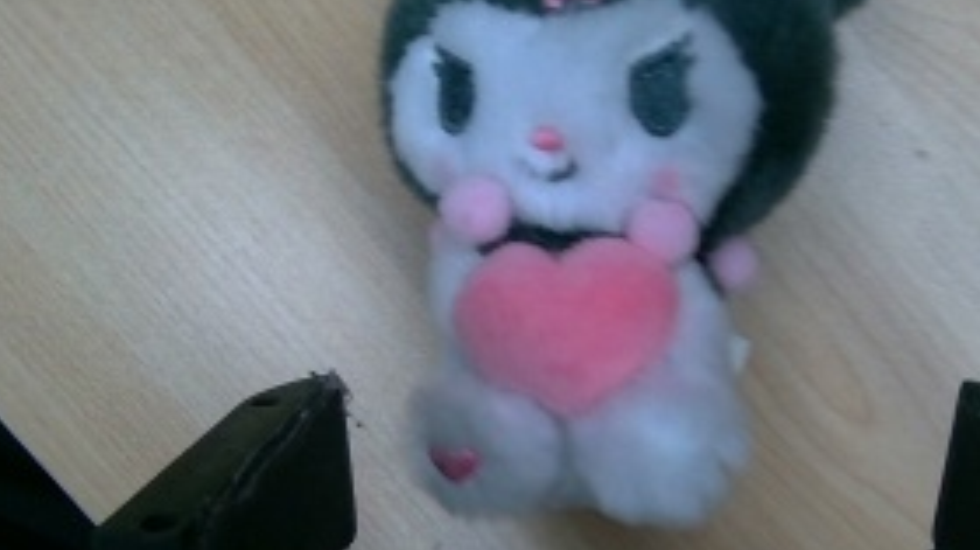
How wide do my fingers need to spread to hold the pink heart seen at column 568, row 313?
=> 2.8 centimeters
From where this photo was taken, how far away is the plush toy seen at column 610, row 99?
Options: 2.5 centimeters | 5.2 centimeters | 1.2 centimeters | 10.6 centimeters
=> 10.6 centimeters
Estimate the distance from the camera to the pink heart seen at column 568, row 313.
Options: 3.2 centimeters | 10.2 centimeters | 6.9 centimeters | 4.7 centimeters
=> 10.2 centimeters
